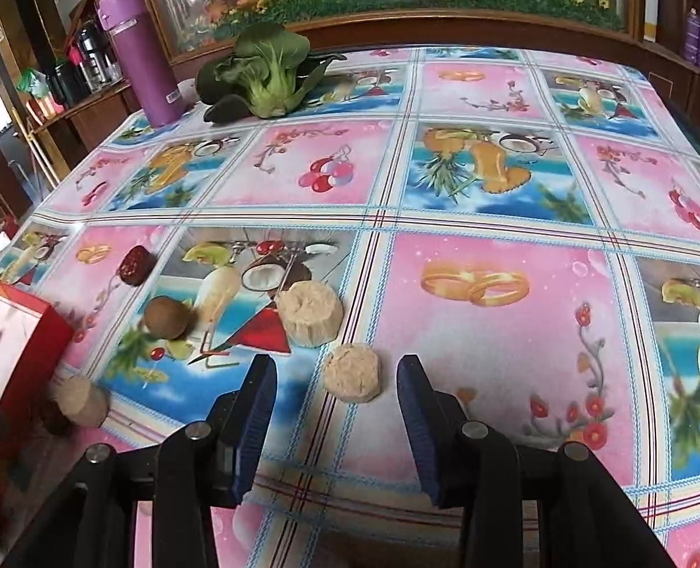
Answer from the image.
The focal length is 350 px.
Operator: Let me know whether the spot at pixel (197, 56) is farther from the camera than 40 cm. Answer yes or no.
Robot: yes
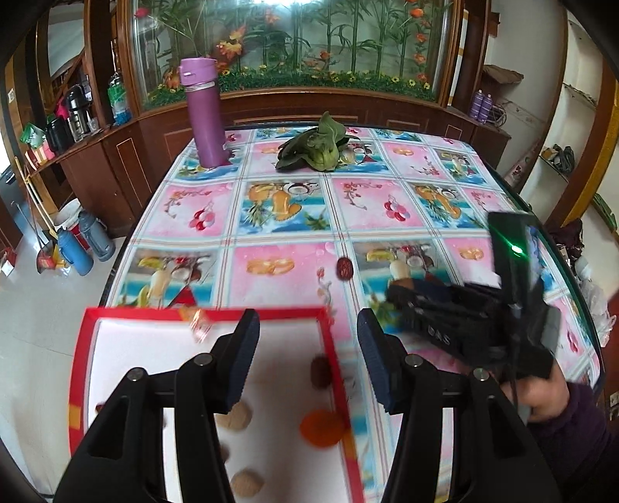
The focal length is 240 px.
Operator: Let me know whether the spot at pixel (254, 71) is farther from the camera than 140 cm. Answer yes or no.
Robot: no
